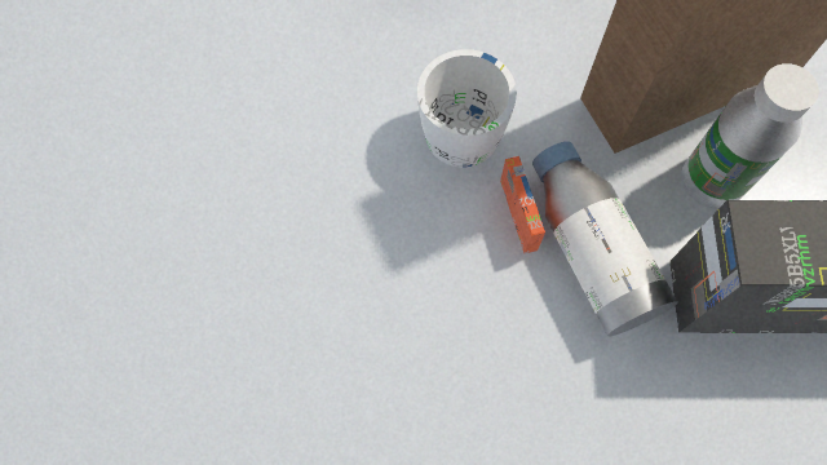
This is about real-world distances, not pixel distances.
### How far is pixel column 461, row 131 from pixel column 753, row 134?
roughly 172 mm

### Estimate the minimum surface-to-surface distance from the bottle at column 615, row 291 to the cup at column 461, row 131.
roughly 27 mm

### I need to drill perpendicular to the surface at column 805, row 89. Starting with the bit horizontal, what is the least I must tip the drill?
roughly 90°

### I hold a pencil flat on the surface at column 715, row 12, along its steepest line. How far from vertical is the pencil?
roughly 0°

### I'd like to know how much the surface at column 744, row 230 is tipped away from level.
roughly 0°

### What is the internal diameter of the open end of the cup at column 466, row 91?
roughly 55 mm

